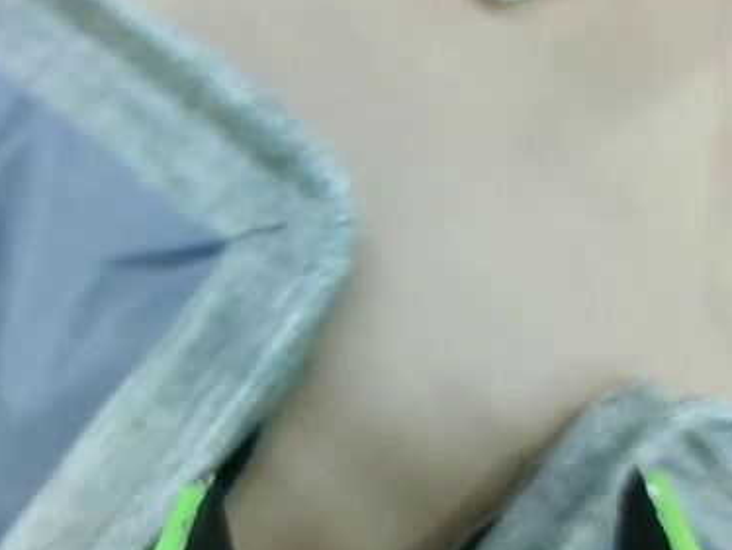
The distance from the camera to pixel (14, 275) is 23.7 cm.
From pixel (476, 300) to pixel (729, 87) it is 14.8 cm.
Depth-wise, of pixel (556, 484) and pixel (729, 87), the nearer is pixel (556, 484).
